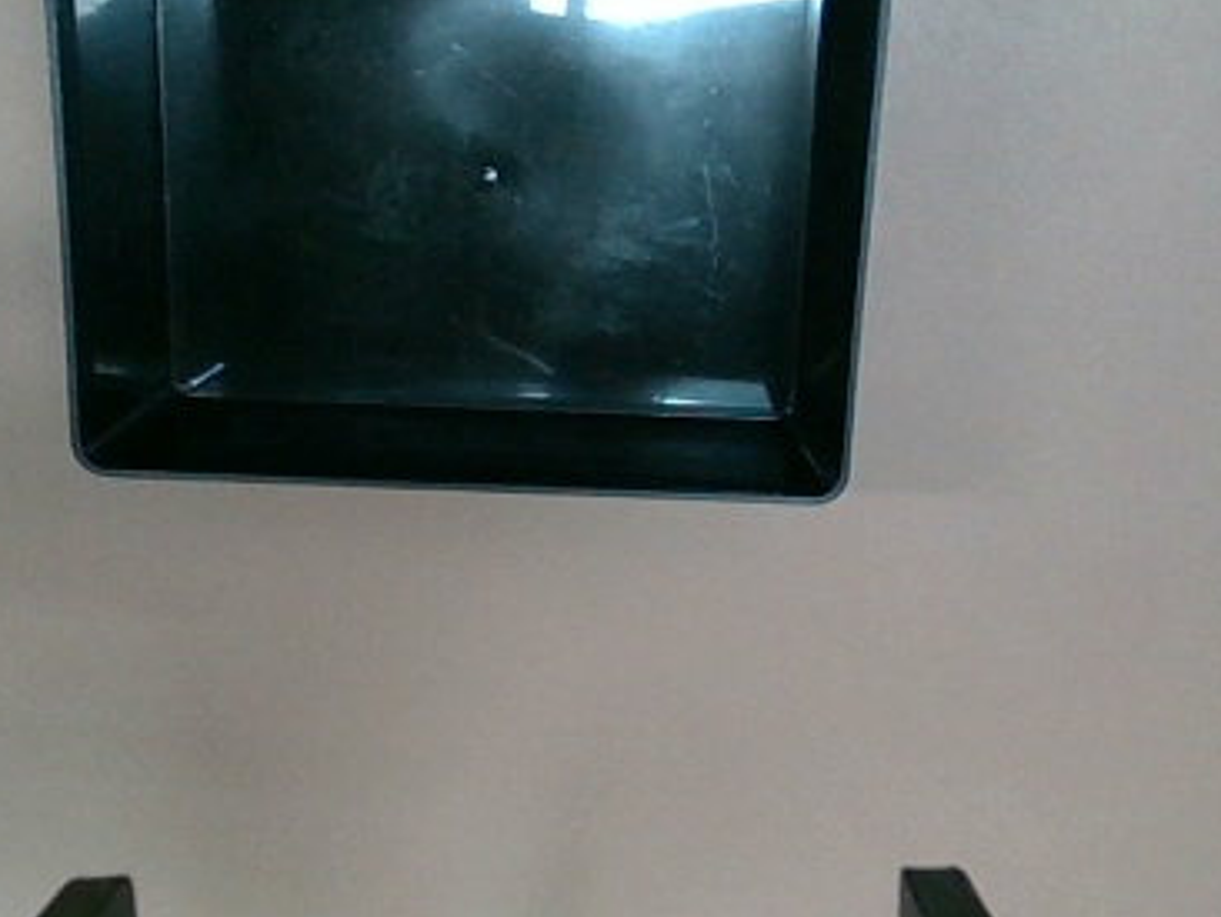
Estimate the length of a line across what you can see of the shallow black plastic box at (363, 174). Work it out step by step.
True size ≈ 33.9 cm
Endpoints: (60, 162), (867, 194)
Size in pixels = sqrt((867 - 60)^2 + (194 - 162)^2) = 808 px
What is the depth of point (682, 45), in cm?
58.9
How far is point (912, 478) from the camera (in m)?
0.639
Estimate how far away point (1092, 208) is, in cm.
60.3
